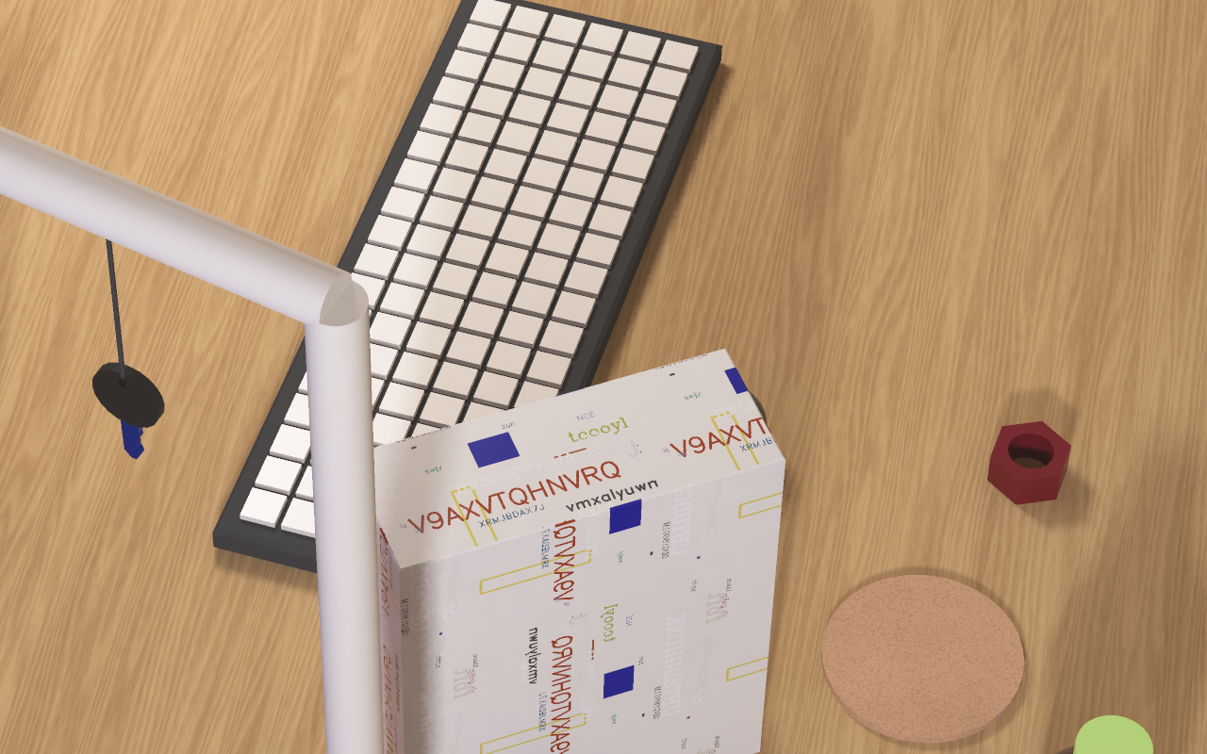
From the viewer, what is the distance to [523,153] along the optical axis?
1915 millimetres

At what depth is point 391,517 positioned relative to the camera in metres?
1.540

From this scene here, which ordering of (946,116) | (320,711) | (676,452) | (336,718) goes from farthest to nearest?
(946,116), (320,711), (676,452), (336,718)

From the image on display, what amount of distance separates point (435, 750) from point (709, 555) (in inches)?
5.42

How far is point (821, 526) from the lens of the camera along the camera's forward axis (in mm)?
1792

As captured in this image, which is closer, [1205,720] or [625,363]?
[1205,720]

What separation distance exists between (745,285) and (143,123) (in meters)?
0.302

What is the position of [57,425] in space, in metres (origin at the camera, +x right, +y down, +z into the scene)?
(-0.245, 0.022, 1.820)

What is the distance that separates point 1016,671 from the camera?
1.738 m

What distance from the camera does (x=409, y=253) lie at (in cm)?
187.3

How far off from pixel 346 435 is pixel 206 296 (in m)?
0.617

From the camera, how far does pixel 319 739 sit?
1712 millimetres

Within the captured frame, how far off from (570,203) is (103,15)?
0.268 m

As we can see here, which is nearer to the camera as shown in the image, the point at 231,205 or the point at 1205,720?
the point at 1205,720

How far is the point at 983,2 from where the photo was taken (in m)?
2.010

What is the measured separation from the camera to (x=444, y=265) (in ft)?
6.120

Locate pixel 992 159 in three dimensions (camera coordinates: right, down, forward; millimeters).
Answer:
(186, -104, 1940)
